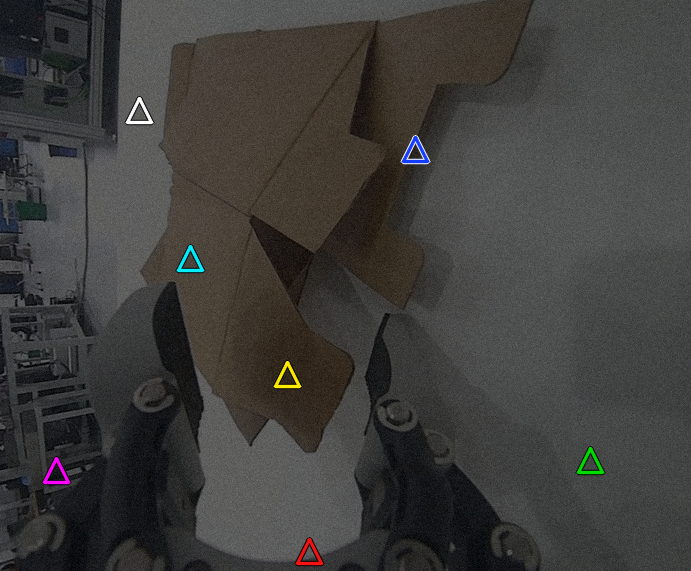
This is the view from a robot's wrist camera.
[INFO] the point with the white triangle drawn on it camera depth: 0.326 meters
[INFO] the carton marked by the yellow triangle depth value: 0.121 meters
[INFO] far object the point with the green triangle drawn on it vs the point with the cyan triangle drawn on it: the point with the cyan triangle drawn on it
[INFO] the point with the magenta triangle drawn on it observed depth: 3.320 meters
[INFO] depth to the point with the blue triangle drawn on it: 0.131 meters
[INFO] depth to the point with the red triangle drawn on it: 0.172 meters
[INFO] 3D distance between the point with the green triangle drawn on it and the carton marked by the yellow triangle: 0.084 meters
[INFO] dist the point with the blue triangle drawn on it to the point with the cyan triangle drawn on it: 0.100 meters
